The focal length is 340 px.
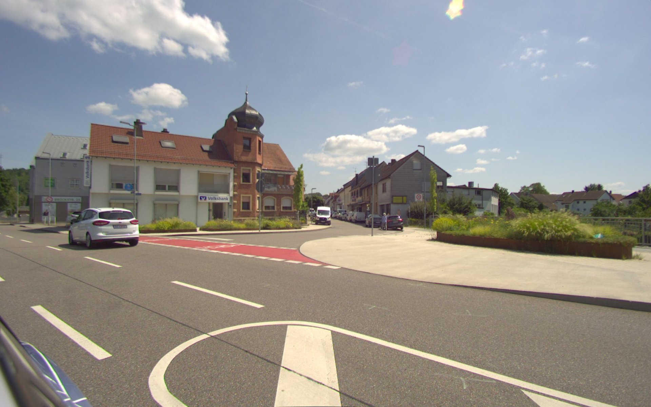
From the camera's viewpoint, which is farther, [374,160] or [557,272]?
[374,160]

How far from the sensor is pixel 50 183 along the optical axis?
4480 cm

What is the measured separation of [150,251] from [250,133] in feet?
81.8

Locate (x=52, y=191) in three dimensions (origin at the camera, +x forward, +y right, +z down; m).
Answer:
(44.89, -35.54, -1.45)

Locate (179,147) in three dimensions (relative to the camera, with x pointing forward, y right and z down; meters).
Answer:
(34.27, -14.32, -5.41)

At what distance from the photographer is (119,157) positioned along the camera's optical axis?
28.8m

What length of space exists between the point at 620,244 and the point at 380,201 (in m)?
41.8

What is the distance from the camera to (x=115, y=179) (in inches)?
1146

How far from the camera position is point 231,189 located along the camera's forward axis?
34.7 metres

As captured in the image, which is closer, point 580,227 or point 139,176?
point 580,227

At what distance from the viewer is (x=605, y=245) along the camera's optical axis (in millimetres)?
9101

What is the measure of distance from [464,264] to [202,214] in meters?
29.1

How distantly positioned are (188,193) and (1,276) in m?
25.4

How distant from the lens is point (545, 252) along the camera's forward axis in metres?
9.73

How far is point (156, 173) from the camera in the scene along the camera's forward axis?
30951mm

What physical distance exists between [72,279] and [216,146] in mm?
31979

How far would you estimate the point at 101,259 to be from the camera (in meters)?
10.6

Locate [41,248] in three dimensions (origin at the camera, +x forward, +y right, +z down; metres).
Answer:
(13.80, -11.39, 1.84)

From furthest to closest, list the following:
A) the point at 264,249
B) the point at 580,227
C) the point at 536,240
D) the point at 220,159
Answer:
the point at 220,159 > the point at 264,249 > the point at 536,240 > the point at 580,227

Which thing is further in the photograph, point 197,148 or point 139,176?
point 197,148

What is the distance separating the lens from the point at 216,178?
3538cm

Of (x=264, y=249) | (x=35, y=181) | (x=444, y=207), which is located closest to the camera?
(x=264, y=249)

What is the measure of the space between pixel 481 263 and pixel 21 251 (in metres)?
16.1
